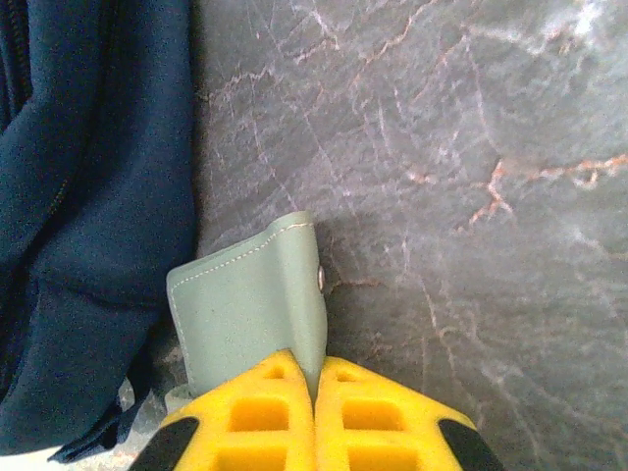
Of the surface at <241, 169> and the surface at <523, 240>, the one sitting further away is the surface at <241, 169>.
Of the surface at <529, 195> and the surface at <57, 233>, the one sitting further away is the surface at <57, 233>.
The distance between the lens and the surface at <287, 45> is 0.109 metres.
Along the camera's viewing axis, the surface at <336, 328> is 0.102 metres out.
Along the camera's viewing axis, the surface at <303, 46> is 0.105 metres out.
